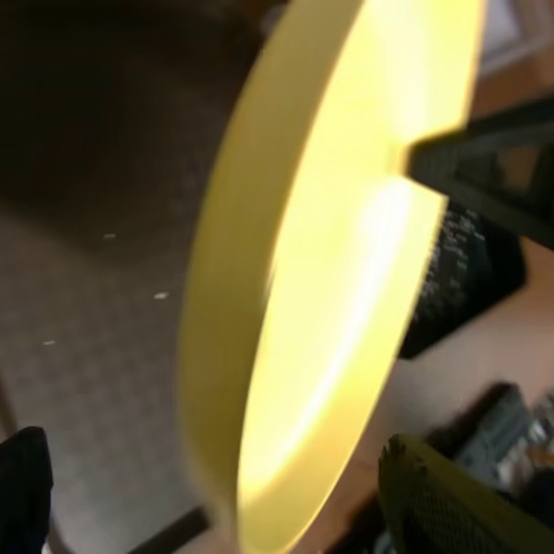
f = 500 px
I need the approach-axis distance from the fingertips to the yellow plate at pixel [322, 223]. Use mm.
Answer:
About 121 millimetres
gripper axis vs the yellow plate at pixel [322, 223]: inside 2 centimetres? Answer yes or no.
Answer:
No
